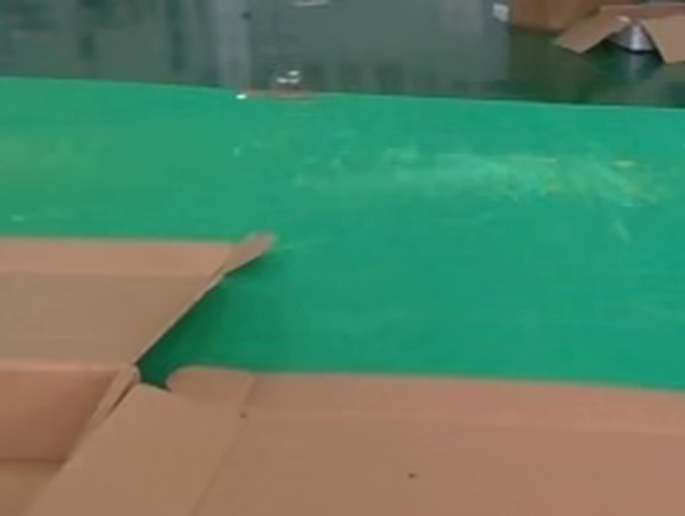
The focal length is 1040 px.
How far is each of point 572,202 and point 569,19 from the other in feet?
10.14

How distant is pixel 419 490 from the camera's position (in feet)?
1.31

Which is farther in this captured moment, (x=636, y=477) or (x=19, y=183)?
(x=19, y=183)

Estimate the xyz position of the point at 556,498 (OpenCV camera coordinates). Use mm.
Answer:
(83, 94, 391)

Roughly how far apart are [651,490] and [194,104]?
2.158 ft

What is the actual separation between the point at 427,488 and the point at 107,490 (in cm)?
12.0

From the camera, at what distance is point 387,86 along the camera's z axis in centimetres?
323.9

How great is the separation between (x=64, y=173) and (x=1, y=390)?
0.36 m

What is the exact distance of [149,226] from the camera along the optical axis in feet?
2.34

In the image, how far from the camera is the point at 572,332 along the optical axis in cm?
55.4

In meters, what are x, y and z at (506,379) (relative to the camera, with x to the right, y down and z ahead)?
(0.082, 0.061, 0.512)

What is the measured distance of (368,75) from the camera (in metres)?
3.37

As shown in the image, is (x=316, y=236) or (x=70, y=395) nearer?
(x=70, y=395)

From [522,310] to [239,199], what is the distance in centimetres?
25.2

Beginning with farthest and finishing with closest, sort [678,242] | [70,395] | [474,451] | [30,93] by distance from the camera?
[30,93] > [678,242] > [70,395] > [474,451]

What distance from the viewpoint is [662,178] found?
2.496ft

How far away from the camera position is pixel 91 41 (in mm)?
3873

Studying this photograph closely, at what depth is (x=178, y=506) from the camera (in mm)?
386

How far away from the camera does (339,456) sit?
16.90 inches

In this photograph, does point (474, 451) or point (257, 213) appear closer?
point (474, 451)

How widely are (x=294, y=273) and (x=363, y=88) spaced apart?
2627mm

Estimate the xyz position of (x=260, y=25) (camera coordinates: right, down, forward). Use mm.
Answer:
(-286, -843, 3998)

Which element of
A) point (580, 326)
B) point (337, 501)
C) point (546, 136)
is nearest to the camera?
point (337, 501)
